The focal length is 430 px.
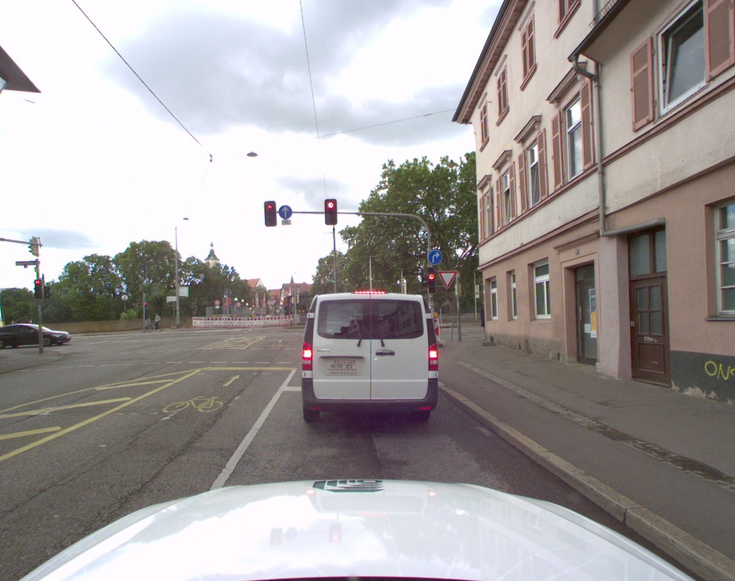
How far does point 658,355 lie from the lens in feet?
28.4

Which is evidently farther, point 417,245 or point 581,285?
point 417,245

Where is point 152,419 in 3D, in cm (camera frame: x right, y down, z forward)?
(-327, 193, 613)

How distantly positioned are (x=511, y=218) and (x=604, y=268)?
20.0ft

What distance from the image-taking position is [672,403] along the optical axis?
6.90 m

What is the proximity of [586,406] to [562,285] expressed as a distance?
18.4 feet

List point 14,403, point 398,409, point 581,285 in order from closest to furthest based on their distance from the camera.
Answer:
point 398,409
point 14,403
point 581,285

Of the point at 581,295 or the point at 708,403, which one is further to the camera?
the point at 581,295

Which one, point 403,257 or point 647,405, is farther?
point 403,257

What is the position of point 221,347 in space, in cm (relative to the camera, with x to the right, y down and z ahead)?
(-643, 248, 1810)

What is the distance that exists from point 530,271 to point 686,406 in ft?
26.5

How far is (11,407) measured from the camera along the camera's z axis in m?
6.98

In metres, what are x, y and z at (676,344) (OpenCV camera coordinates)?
(5.40, 0.96, 7.81)

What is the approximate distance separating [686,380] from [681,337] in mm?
730

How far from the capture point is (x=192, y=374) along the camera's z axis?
10.6 m

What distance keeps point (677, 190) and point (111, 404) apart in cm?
1055

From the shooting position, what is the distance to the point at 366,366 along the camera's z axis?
5.53 metres

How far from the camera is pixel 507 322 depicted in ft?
53.9

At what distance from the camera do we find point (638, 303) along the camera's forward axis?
9154 mm

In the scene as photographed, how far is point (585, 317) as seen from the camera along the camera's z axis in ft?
38.1

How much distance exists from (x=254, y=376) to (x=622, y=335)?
27.5 ft

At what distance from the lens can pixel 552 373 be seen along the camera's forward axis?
33.3 ft

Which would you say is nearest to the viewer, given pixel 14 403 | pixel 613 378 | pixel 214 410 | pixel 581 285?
pixel 214 410
